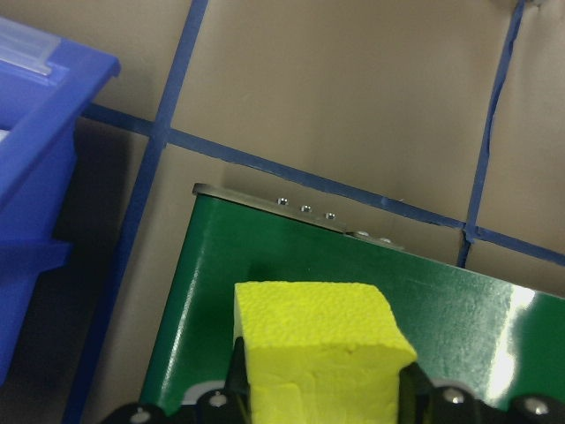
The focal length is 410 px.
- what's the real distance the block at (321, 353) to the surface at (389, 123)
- roughly 21.7 cm
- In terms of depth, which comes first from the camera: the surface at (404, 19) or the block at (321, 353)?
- the block at (321, 353)
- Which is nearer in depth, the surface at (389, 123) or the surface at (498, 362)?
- the surface at (498, 362)
